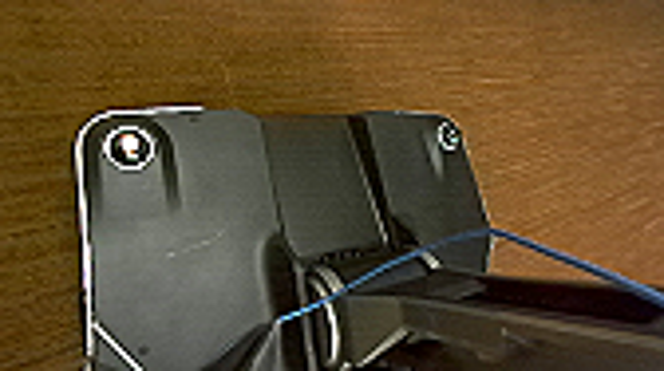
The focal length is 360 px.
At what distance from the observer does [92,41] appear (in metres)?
0.703

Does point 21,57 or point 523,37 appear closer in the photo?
point 21,57

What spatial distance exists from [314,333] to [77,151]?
35.5 cm

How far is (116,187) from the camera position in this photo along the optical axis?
42.4 centimetres

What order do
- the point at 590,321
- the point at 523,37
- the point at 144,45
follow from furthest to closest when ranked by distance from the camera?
the point at 523,37 > the point at 144,45 > the point at 590,321

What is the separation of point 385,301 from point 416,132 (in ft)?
1.313

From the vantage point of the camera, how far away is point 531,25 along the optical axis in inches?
47.09

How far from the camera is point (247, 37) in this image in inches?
32.07

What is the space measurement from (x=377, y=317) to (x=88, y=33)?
74.8cm

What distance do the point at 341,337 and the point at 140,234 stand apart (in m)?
0.264

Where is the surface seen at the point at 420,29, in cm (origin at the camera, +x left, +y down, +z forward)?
(-25.6, -44.7, 103.1)

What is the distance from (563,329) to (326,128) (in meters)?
0.496

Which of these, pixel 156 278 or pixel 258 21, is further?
pixel 258 21

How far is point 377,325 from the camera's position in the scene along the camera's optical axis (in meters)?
0.363

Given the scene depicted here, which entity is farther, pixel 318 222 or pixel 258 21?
pixel 258 21

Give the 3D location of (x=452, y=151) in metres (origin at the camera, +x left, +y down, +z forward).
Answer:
(-0.235, -0.065, 0.700)

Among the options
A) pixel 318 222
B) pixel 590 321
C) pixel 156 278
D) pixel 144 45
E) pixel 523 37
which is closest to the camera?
pixel 590 321

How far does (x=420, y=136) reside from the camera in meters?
0.673

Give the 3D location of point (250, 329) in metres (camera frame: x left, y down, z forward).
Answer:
(0.100, 0.179, 0.443)

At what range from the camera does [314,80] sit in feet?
2.669

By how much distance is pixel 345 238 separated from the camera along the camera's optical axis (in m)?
0.568

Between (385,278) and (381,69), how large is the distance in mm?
642

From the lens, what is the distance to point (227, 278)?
449mm
